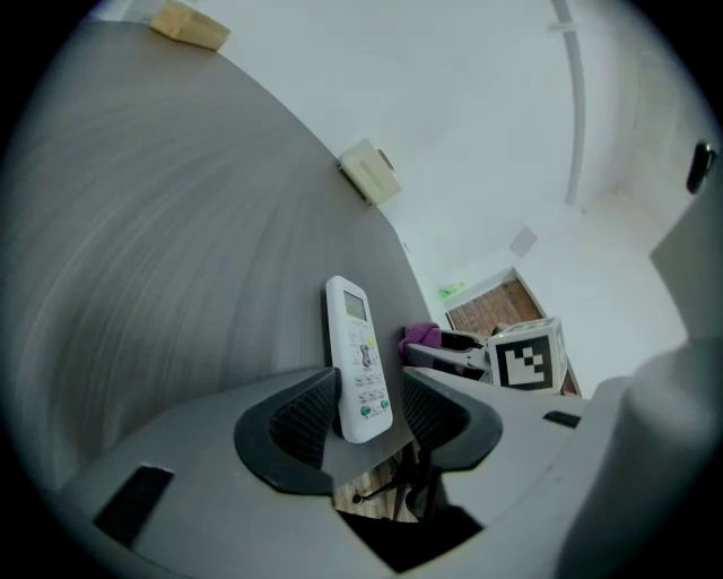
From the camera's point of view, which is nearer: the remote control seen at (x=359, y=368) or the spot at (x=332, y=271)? The remote control seen at (x=359, y=368).
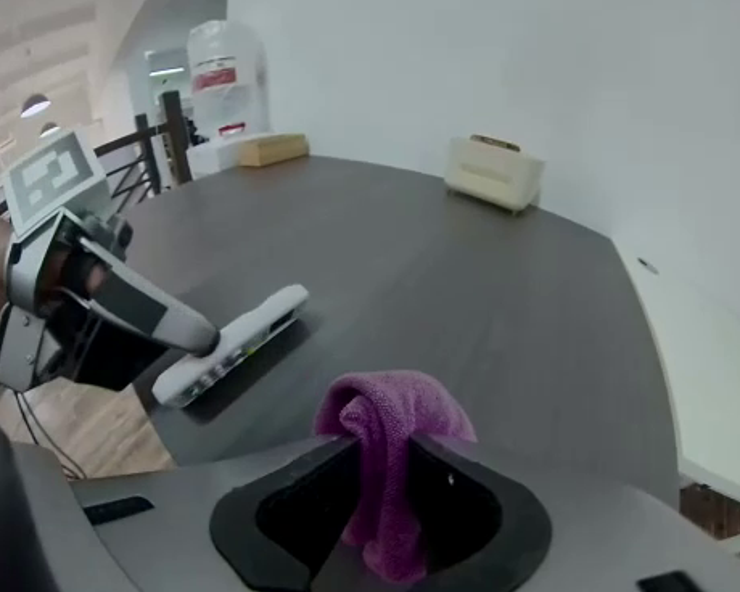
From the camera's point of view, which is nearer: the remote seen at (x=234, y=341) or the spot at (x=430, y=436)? The spot at (x=430, y=436).
